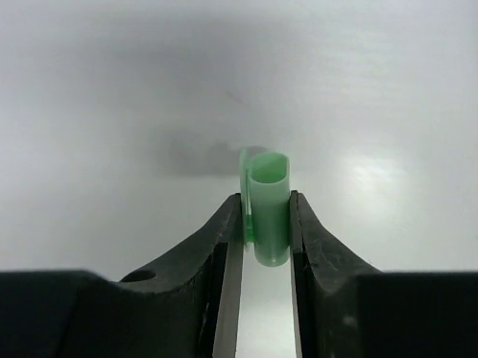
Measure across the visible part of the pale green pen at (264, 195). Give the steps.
Actual span ≈ 4.3 cm
Opposite edges: (264, 153), (264, 265)
Apparent span = 265 − 153 = 112 px
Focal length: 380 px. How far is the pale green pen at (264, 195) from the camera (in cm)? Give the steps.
Distance = focal length × actual span / apparent span = 380 × 4.3 / 112 = 14.6 cm
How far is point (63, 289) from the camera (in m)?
0.033
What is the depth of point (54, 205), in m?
0.170
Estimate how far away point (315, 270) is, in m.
0.076
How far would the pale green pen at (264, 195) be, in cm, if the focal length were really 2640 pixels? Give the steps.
Distance = focal length × actual span / apparent span = 2640 × 4.3 / 112 = 101.4 cm
